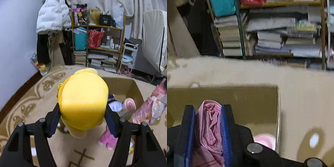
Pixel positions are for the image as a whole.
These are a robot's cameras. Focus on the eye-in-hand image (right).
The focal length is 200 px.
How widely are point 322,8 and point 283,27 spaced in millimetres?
272

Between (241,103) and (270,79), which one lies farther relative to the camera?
(270,79)

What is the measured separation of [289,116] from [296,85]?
101 mm

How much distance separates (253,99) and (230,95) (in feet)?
0.14

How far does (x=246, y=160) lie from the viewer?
77 mm

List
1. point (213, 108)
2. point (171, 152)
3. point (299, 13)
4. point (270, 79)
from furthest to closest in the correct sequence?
point (299, 13) > point (270, 79) > point (213, 108) > point (171, 152)

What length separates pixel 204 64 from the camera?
634 millimetres

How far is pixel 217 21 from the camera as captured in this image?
1143 mm

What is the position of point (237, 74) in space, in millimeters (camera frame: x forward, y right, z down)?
(559, -37, -26)

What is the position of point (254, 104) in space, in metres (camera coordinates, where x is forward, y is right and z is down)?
(0.352, 0.007, 0.038)

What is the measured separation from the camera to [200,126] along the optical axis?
114 millimetres

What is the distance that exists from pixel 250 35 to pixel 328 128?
929 mm

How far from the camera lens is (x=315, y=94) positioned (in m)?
0.45

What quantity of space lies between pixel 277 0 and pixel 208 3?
412 millimetres

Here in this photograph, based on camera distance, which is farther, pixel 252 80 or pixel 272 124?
pixel 252 80

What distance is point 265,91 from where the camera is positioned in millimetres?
328

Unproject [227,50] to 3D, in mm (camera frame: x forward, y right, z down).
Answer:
(1271, -149, -217)

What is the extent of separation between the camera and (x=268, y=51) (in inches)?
47.49

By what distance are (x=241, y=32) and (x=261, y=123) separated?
784 millimetres

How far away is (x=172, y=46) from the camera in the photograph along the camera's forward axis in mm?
1229

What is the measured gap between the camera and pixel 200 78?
22.61 inches

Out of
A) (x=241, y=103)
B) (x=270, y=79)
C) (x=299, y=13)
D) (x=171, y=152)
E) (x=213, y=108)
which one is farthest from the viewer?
(x=299, y=13)
